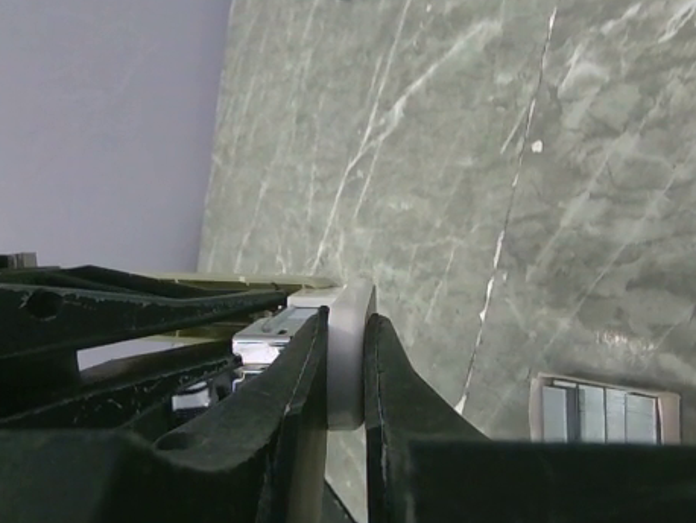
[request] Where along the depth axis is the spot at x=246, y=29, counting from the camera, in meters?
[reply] 0.623 m
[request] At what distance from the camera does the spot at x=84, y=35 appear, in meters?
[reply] 0.656 m
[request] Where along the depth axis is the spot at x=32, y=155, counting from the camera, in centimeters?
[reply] 66.7 cm
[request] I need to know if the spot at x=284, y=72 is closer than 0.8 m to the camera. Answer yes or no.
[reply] yes
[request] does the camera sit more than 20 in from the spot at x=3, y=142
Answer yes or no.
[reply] yes
